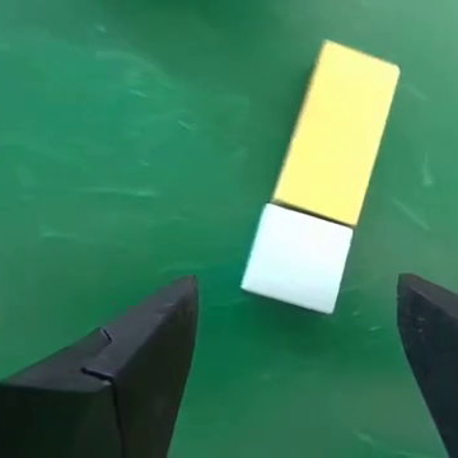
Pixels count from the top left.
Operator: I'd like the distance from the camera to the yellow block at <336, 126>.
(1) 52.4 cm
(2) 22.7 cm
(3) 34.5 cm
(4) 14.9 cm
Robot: (4) 14.9 cm
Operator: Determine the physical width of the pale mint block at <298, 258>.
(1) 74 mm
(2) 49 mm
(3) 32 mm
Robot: (3) 32 mm
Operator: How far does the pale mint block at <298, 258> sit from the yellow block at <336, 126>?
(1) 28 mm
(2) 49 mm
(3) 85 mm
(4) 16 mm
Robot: (2) 49 mm
